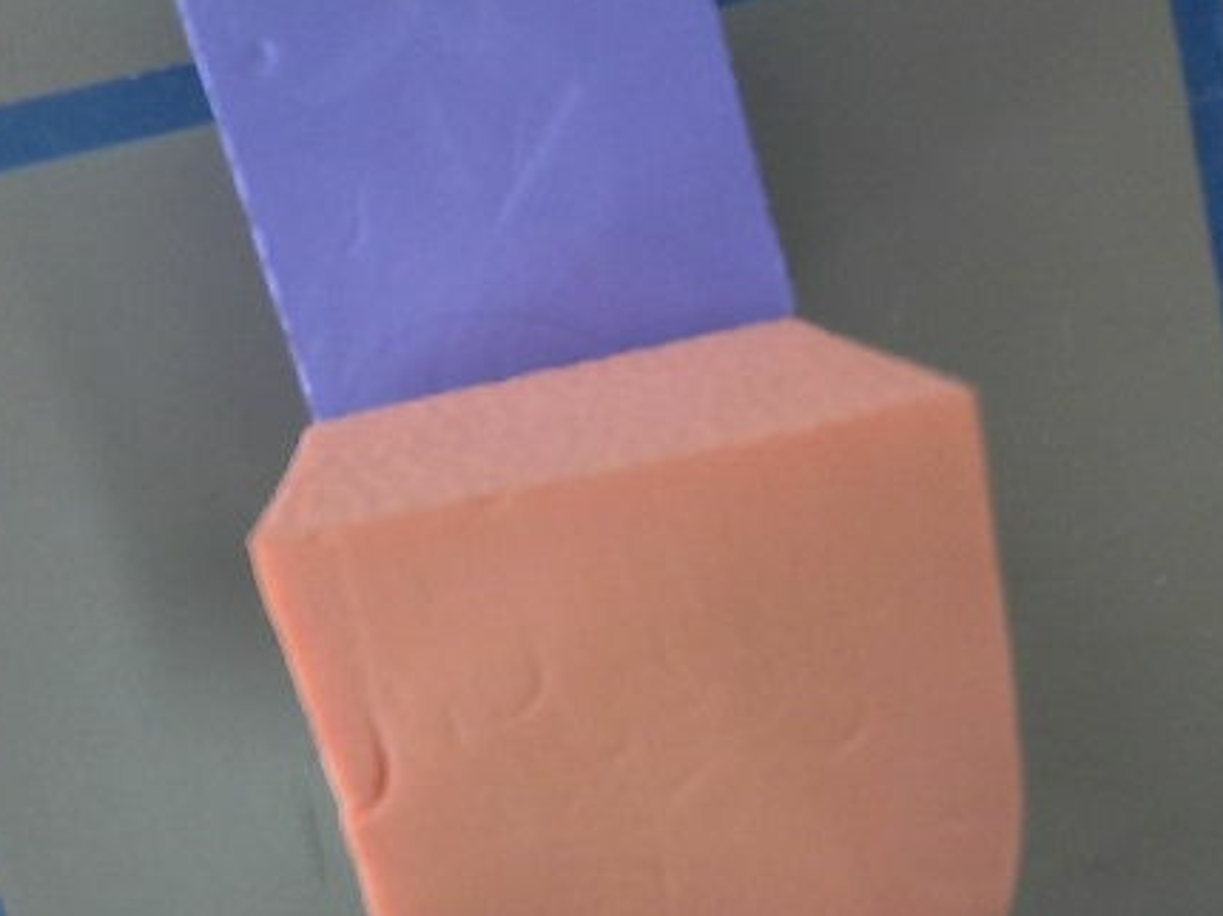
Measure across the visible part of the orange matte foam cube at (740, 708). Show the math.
True size ≈ 6.0 cm
Endpoints: (342, 812), (1006, 639)
Size in pixels = sqrt((1006 - 342)^2 + (812 - 639)^2) = 686 px
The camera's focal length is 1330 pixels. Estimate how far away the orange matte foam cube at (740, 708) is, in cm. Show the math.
Distance = focal length * true size / size in pixels = 1330 * 6.0 / 686 = 11.6 cm
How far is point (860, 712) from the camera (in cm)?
11.6
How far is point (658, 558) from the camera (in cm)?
11.2
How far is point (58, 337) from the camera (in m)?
0.213
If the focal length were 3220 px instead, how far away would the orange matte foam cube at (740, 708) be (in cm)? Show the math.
Distance = focal length * true size / size in pixels = 3220 * 6.0 / 686 = 28.2 cm
